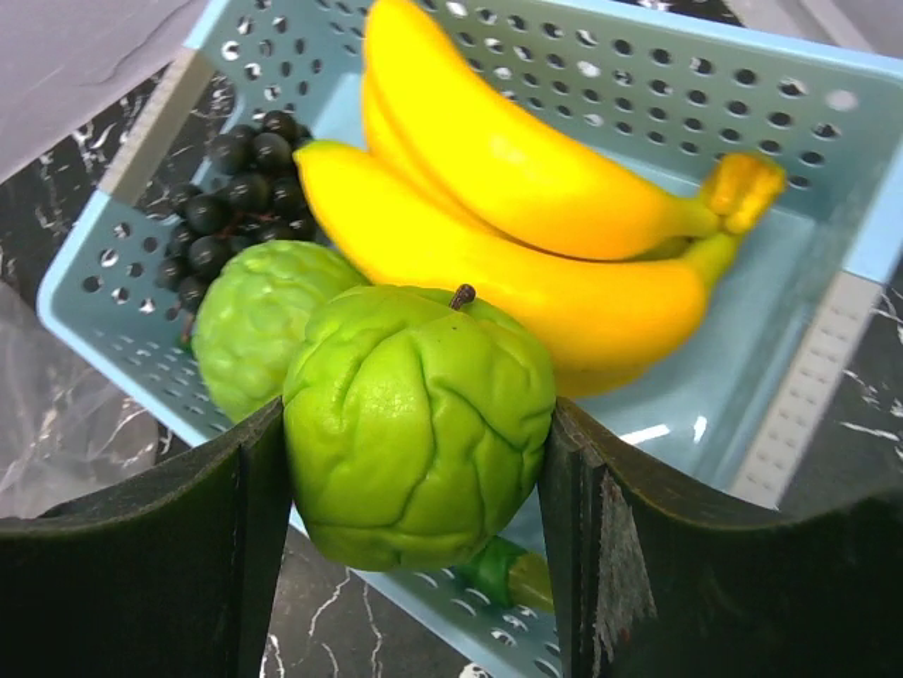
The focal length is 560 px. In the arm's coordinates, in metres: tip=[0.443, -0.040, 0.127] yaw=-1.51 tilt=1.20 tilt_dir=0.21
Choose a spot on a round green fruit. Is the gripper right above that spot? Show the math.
Round green fruit: at (425, 397)
Spot straight below the gripper: (422, 406)
Error right in the picture ≈ 0.015 m
Error up in the picture ≈ -0.005 m
Picture right, in the arm's axes = (cos(yaw), sin(yaw)) = (cos(-1.51), sin(-1.51)) = (0.061, -0.998)
Picture up, in the arm's axes = (-sin(yaw), cos(yaw)) = (0.998, 0.061)
Move = error right · picture right + error up · picture up = 0.015 · (0.061, -0.998) + (-0.005) · (0.998, 0.061) = (-0.004, -0.015) m
Goal = tip + move = (0.443, -0.040) + (-0.004, -0.015) = (0.439, -0.055) m
Distance to move = √((-0.004)² + (-0.015)²) = 0.016 m
Lined up (within 0.02 m)? 0.016 < 0.02, so yes
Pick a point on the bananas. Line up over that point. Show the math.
Bananas: at (522, 185)
Spot straight below the gripper: (422, 406)
Error right in the picture ≈ 0.029 m
Error up in the picture ≈ 0.064 m
Picture right, in the arm's axes = (cos(yaw), sin(yaw)) = (cos(-1.51), sin(-1.51)) = (0.061, -0.998)
Picture up, in the arm's axes = (-sin(yaw), cos(yaw)) = (0.998, 0.061)
Move = error right · picture right + error up · picture up = 0.029 · (0.061, -0.998) + 0.064 · (0.998, 0.061) = (0.066, -0.025) m
Goal = tip + move = (0.443, -0.040) + (0.066, -0.025) = (0.509, -0.065) m
Distance to move = √(0.066² + (-0.025)²) = 0.071 m
Lined up before the move (within 0.02 m)? 0.071 ≥ 0.02, so no
